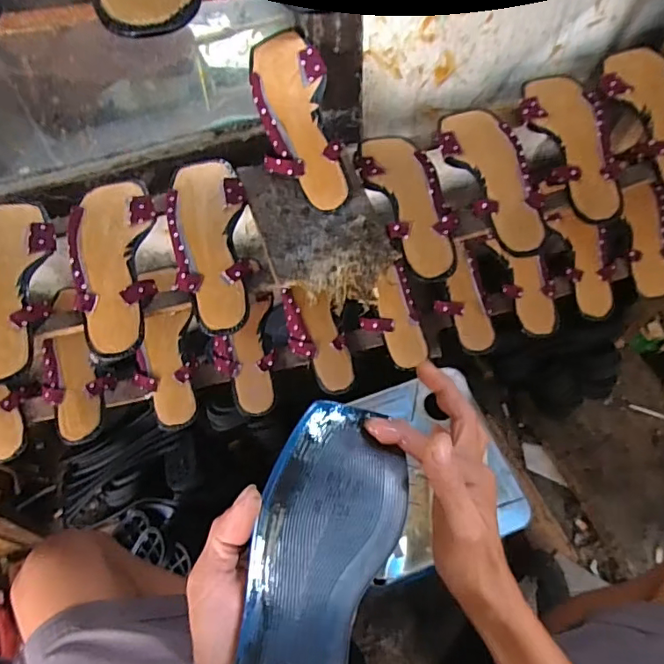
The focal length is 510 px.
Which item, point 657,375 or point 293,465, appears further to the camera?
point 657,375

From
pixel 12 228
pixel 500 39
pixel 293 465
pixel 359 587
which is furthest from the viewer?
pixel 500 39

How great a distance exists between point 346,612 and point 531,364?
2.577 ft

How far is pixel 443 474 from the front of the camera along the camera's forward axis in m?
0.324

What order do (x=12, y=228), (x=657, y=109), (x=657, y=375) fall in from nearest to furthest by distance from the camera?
(x=12, y=228) < (x=657, y=109) < (x=657, y=375)

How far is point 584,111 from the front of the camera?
66.3 cm

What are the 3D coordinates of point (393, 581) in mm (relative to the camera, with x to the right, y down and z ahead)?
(74, 302, 625)

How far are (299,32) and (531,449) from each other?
2.608 feet

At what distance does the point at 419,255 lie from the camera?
0.596m

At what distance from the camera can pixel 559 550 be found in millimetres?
876

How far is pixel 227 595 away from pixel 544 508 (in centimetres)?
78.0

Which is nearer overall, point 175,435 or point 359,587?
point 359,587

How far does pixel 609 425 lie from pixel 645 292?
26.6 centimetres

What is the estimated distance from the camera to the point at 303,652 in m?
0.274

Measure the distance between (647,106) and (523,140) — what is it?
6.67 inches

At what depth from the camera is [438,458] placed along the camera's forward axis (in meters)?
0.323

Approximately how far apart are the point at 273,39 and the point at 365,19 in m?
0.121

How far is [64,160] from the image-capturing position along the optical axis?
0.679 m

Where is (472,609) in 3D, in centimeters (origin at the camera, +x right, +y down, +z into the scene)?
(9.3, 18.4, 34.2)

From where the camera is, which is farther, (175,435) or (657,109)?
(175,435)

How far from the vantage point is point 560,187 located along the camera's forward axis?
64.1 centimetres

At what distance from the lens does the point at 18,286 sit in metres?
0.555

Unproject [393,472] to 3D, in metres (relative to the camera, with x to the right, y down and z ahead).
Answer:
(0.041, 0.094, 0.343)
